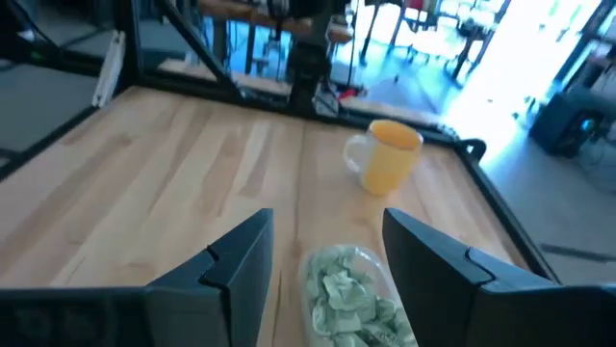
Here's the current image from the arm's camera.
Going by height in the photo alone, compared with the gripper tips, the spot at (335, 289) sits lower.
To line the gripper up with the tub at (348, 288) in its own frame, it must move 153 millimeters down.
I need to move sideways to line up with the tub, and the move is 30 millimeters right.
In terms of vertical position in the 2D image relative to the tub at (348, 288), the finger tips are further up.
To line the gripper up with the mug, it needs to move 107 millimeters right.
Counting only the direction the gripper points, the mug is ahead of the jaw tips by 344 millimeters.
